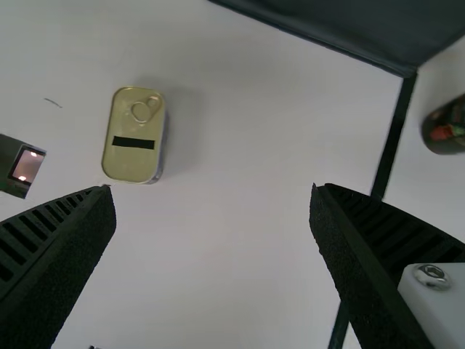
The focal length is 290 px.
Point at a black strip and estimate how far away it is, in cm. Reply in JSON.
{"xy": [126, 142], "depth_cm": 29.7}
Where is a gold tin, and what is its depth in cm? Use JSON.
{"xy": [133, 159], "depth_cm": 29.5}
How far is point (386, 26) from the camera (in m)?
0.322
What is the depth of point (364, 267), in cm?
7.1
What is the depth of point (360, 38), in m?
0.352
